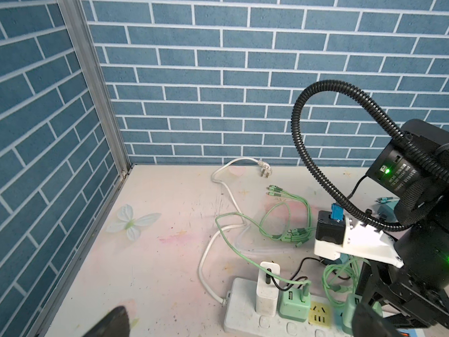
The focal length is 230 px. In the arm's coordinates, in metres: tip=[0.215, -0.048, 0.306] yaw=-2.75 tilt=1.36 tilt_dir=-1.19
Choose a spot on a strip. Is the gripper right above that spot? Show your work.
Strip: pixel (239, 308)
Where the gripper would land: below the picture
Error right in the picture ≈ 0.022 m
Error up in the picture ≈ 0.131 m
Picture right, in the arm's axes = (cos(yaw), sin(yaw)) = (cos(-2.75), sin(-2.75)) = (-0.924, -0.382)
Picture up, in the arm's axes = (-sin(yaw), cos(yaw)) = (0.382, -0.924)
Move = error right · picture right + error up · picture up = 0.022 · (-0.924, -0.382) + 0.131 · (0.382, -0.924) = (0.030, -0.129) m
Goal = tip + move = (0.215, -0.048) + (0.030, -0.129) = (0.245, -0.177) m
Distance to move = √(0.030² + (-0.129)²) = 0.132 m
Lined up (within 0.02 m)? 0.132 ≥ 0.02, so no
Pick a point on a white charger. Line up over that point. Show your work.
White charger: pixel (267, 288)
Where the gripper would land: below the picture
Error right in the picture ≈ 0.061 m
Error up in the picture ≈ 0.131 m
Picture right, in the arm's axes = (cos(yaw), sin(yaw)) = (cos(-2.75), sin(-2.75)) = (-0.924, -0.382)
Picture up, in the arm's axes = (-sin(yaw), cos(yaw)) = (0.382, -0.924)
Move = error right · picture right + error up · picture up = 0.061 · (-0.924, -0.382) + 0.131 · (0.382, -0.924) = (-0.006, -0.144) m
Goal = tip + move = (0.215, -0.048) + (-0.006, -0.144) = (0.209, -0.192) m
Distance to move = √((-0.006)² + (-0.144)²) = 0.144 m
Lined up before the move (within 0.02 m)? 0.144 ≥ 0.02, so no
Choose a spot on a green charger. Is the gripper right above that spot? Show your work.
Green charger: pixel (294, 300)
Where the gripper would land: below the picture
Error right in the picture ≈ 0.100 m
Error up in the picture ≈ 0.118 m
Picture right, in the arm's axes = (cos(yaw), sin(yaw)) = (cos(-2.75), sin(-2.75)) = (-0.924, -0.382)
Picture up, in the arm's axes = (-sin(yaw), cos(yaw)) = (0.382, -0.924)
Move = error right · picture right + error up · picture up = 0.100 · (-0.924, -0.382) + 0.118 · (0.382, -0.924) = (-0.047, -0.147) m
Goal = tip + move = (0.215, -0.048) + (-0.047, -0.147) = (0.168, -0.195) m
Distance to move = √((-0.047)² + (-0.147)²) = 0.154 m
Lined up (within 0.02 m)? 0.154 ≥ 0.02, so no
